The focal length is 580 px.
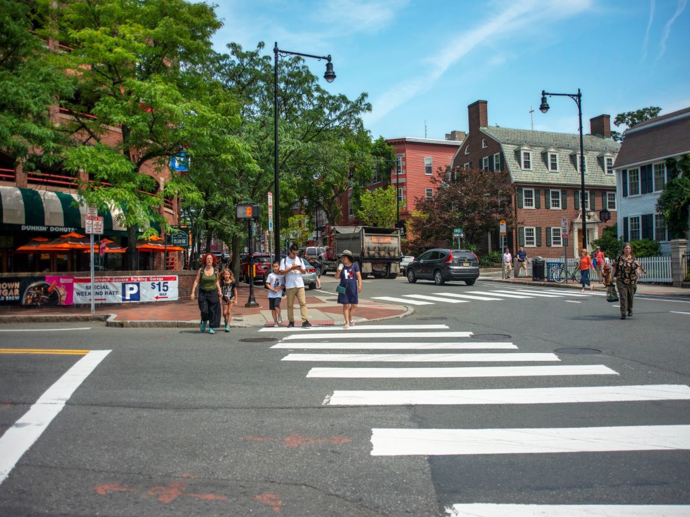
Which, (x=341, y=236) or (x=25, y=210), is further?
(x=341, y=236)

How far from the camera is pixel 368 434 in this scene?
5.16 meters

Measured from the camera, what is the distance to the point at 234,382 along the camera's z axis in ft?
24.1

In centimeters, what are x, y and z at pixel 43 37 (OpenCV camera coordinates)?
(-985, -725, 1913)

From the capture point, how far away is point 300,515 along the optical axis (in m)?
3.61

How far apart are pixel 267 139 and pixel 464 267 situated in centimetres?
1117

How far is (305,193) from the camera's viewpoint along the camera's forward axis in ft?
150

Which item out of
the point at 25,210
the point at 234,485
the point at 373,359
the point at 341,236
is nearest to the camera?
the point at 234,485

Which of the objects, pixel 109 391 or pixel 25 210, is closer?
pixel 109 391

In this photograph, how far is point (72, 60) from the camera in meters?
17.6

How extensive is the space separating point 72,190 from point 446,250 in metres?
18.1

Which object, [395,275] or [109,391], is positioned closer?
[109,391]

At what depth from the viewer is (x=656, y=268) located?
25.1 metres

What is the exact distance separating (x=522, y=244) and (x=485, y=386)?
1570 inches

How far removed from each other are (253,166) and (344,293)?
32.9 ft

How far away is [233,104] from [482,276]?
21.9 meters

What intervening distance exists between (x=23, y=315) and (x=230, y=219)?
13.4 m

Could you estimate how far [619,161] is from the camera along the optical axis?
3603cm

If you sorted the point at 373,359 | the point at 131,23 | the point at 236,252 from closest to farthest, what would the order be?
the point at 373,359
the point at 131,23
the point at 236,252

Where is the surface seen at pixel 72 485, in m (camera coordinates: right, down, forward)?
(-1.92, 1.60, 4.13)

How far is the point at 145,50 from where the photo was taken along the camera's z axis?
58.0ft

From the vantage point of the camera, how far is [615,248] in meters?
35.6

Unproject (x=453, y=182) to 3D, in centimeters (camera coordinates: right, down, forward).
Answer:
(816, -571, 4319)
